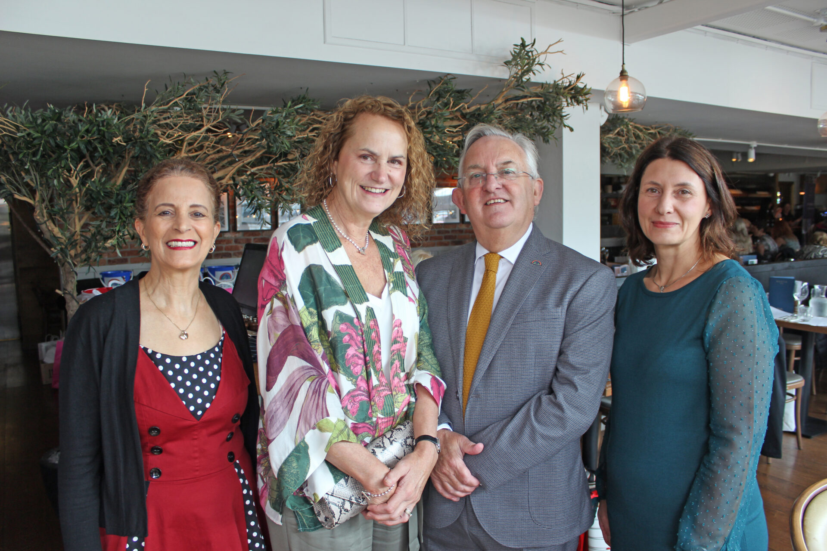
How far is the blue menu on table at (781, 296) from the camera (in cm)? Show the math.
Edge pixels: (786, 276), (786, 311)
Real size: about 33.0 cm
Apparent size = 311 - 276 = 35 px
Focal length: about 540 px
Depth = focal length * real size / apparent size = 540 * 33.0 / 35 = 509.1 cm
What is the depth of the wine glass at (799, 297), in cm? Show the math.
Edge pixels: (800, 281), (802, 321)
Real size: about 35.3 cm
Apparent size = sqrt((802 - 800)^2 + (321 - 281)^2) = 40 px
Depth = focal length * real size / apparent size = 540 * 35.3 / 40 = 476.6 cm
